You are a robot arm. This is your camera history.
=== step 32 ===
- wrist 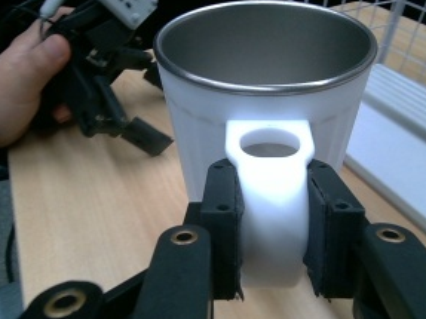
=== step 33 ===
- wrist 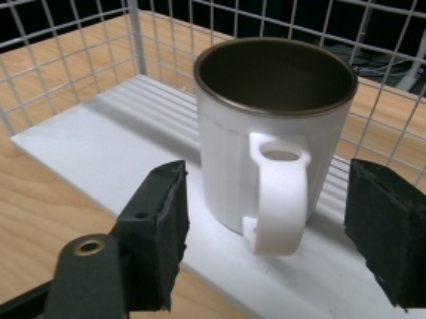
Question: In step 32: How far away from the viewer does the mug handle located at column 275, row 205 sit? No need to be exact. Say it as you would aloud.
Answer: Eighty millimetres

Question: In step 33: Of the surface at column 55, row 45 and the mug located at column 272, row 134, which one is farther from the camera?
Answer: The surface at column 55, row 45

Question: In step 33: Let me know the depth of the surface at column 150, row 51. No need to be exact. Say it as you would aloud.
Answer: Four hundred fifty-one millimetres

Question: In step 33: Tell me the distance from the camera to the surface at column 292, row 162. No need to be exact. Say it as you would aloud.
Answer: One hundred forty-five millimetres

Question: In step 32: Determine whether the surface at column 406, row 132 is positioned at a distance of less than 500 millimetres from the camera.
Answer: Yes

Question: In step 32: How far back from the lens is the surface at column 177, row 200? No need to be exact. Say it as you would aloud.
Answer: Two hundred sixty-one millimetres

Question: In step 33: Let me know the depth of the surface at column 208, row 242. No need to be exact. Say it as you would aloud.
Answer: Two hundred nine millimetres

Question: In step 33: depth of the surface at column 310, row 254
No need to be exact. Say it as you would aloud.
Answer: Two hundred millimetres

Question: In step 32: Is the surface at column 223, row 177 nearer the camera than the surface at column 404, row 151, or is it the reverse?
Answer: The surface at column 223, row 177

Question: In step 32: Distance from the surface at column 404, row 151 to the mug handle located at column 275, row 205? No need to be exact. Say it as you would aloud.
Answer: Two hundred thirty-three millimetres

